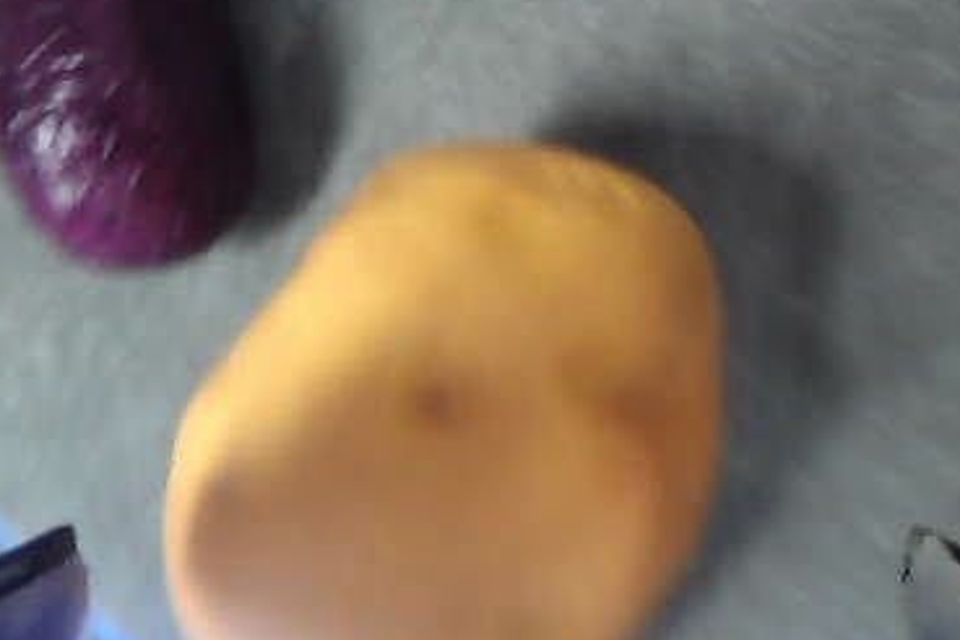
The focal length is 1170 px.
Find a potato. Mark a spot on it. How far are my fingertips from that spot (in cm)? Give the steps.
Where the fingertips would meet: pixel (498, 557), depth ≈ 13.4 cm
Potato: pixel (440, 490), depth ≈ 13.0 cm
Forward = object depth − fingertip depth = 13.0 − 13.4 = -0.4 cm
Right of the fingertips ≈ -0.6 cm
Down from the fingertips ≈ -0.8 cm
Straight-line distance = √(forward² + right² + down²) = √((-0.4)² + (-0.6)² + (-0.8)²) = 1.1 cm
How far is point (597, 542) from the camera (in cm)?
12.9
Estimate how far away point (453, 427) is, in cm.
13.0
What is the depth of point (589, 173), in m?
0.140
